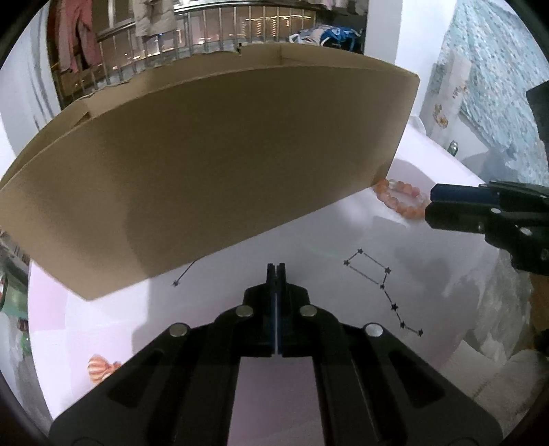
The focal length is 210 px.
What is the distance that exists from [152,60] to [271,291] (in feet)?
7.630

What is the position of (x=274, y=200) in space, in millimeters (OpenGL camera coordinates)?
(-1, 12, -134)

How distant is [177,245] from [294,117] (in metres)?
0.098

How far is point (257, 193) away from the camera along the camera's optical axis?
12.1cm

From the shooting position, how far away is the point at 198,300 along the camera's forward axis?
122mm

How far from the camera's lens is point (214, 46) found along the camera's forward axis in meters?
1.516

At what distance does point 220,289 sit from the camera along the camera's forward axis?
12.8 centimetres

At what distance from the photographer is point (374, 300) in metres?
0.121

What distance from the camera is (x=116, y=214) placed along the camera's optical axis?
0.080m

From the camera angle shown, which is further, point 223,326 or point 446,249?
point 446,249

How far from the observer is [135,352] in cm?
9.3

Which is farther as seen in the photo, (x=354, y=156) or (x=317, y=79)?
(x=354, y=156)

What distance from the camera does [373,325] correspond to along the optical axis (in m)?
0.067

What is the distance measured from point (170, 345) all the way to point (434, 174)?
0.305 m

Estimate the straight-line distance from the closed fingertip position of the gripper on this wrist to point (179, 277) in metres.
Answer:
0.067

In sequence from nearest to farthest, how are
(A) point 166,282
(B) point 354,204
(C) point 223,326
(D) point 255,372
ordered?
(C) point 223,326, (D) point 255,372, (A) point 166,282, (B) point 354,204

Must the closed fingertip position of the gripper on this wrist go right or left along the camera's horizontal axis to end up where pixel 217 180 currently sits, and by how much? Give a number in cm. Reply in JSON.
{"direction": "left", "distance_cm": 2.8}

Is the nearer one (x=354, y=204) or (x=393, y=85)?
(x=393, y=85)

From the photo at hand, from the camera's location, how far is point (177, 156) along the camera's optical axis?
0.079m

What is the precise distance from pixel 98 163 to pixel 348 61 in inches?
8.89

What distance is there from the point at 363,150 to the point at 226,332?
0.144m

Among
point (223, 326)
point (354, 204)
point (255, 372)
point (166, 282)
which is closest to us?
point (223, 326)

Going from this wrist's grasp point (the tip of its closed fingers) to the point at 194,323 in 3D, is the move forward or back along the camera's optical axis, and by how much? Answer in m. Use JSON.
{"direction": "back", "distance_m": 0.019}

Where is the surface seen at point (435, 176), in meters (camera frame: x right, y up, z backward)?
(0.206, 0.055, -0.211)

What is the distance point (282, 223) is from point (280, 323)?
90mm

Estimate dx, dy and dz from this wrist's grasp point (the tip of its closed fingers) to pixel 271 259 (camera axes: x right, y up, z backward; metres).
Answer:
(-0.003, 0.007, -0.012)

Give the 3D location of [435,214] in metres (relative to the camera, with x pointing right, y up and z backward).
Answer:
(0.101, 0.003, -0.106)
